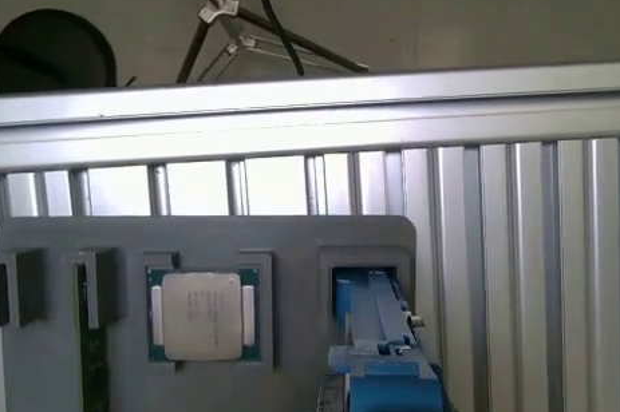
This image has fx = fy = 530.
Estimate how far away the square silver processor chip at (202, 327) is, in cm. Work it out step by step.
Physical size ≈ 4.1 cm
Edge pixels: (202, 273), (202, 360)
Apparent size = 360 - 273 = 87 px
Depth = focal length × physical size / apparent size = 530 × 4.1 / 87 = 25.0 cm
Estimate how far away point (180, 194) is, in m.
0.266
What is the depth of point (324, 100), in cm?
26.6
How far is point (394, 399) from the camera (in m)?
0.116
